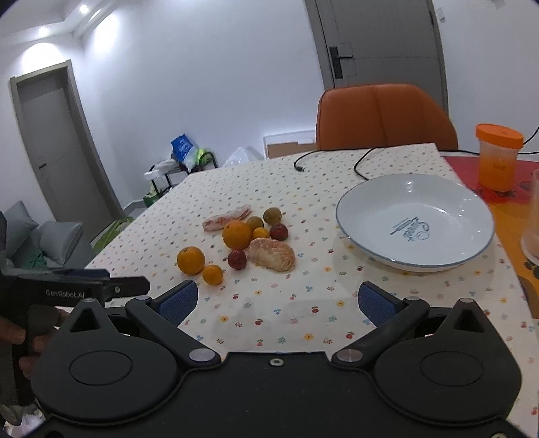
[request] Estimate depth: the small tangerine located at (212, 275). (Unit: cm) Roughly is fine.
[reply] Roughly 29 centimeters.
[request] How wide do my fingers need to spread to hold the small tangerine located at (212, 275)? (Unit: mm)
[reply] Roughly 27 millimeters.
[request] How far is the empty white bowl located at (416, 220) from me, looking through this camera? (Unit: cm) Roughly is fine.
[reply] Roughly 31 centimeters.
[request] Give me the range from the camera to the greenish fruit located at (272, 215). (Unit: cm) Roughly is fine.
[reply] 38 centimeters from the camera.
